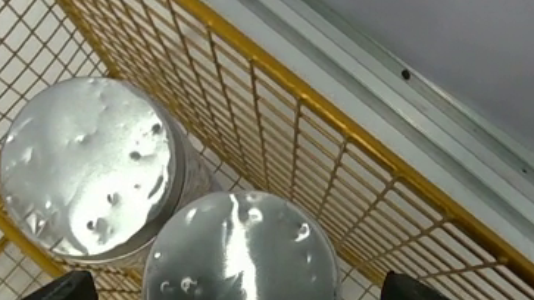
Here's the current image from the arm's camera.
Operator: What is the projected distance from the fingertips to the silver lid at <241, 271> along the approach direction, in cm? A rough figure will do.
Robot: 1 centimetre
Operator: Along the line the hand is pointing, how far ahead of the fingertips does the silver-lidded jar at <97, 168> lie?
1. 4 centimetres
2. 8 centimetres
Robot: 1
Operator: Sideways adjustment for the silver-lidded jar at <97, 168>?
1. 4 centimetres left
2. 4 centimetres right
Robot: 1
